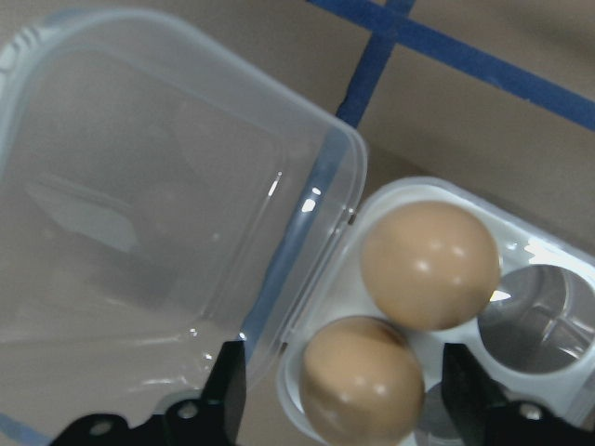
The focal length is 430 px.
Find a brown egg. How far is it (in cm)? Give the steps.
Pixel: (360, 378)
Edge pixels: (299, 381), (422, 381)
Apparent size = 422 − 299 = 123 px
Actual size ≈ 4.0 cm
Depth = focal length × actual size ÷ apparent size = 430 × 4.0 ÷ 123 = 14.0 cm
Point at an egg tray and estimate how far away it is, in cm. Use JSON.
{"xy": [561, 385], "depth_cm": 15.2}
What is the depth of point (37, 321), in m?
0.178
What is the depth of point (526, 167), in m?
0.171
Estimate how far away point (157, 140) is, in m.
0.180
